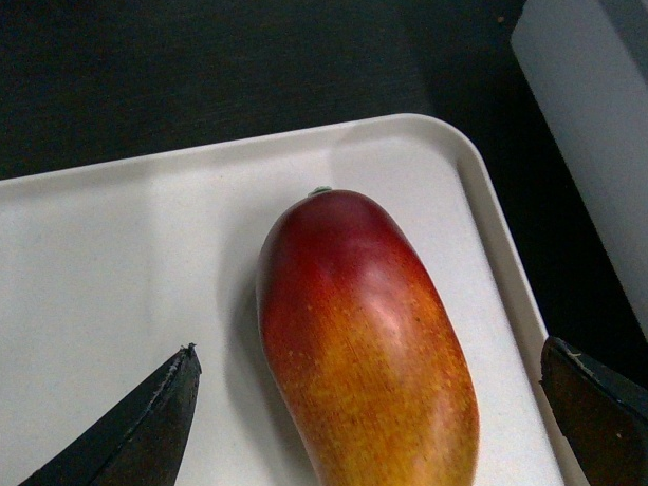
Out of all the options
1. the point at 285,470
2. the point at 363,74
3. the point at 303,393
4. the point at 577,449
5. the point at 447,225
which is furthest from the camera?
the point at 363,74

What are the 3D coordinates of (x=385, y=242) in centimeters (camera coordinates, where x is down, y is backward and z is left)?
(0.0, -12.8, -1.9)

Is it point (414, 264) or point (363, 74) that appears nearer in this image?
point (414, 264)

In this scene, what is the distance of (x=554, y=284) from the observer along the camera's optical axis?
177 millimetres

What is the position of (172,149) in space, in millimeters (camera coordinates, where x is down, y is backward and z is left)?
(-46, -209, 73)

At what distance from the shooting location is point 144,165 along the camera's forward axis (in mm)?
195

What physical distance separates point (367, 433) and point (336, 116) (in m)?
0.155

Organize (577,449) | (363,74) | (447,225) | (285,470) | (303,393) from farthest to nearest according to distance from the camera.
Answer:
(363,74), (447,225), (285,470), (303,393), (577,449)

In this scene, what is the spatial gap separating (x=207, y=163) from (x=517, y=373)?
0.160 metres

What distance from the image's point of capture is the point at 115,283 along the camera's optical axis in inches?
7.16

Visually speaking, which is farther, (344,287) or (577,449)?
(344,287)

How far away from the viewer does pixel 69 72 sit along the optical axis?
0.755 ft

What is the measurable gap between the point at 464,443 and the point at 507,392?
0.058 meters

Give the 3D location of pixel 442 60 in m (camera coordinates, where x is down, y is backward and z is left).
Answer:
(-0.097, -0.228, -0.063)

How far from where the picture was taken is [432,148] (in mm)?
200

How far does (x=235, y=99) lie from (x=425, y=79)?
9.9 centimetres

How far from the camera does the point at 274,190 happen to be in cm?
19.8

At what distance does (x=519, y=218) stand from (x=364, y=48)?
4.83 inches

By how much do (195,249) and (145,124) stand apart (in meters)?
0.076

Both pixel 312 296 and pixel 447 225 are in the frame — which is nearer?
pixel 312 296

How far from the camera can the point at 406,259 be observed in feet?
0.418

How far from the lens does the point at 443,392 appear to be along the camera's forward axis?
0.112 m

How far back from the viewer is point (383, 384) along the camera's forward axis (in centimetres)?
10.9
